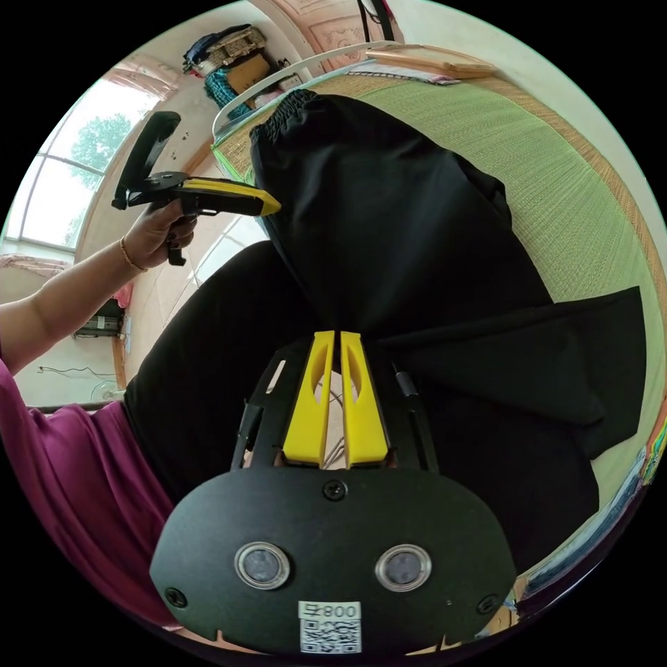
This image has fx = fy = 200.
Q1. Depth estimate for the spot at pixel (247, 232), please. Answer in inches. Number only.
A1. 48.3

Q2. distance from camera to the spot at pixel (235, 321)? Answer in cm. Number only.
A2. 25.6

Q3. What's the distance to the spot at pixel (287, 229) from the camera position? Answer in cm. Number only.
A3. 26.6

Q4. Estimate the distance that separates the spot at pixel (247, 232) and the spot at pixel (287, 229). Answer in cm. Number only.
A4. 124.1

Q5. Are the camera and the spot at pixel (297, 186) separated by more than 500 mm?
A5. no

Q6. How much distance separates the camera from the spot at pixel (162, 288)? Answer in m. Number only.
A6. 1.535

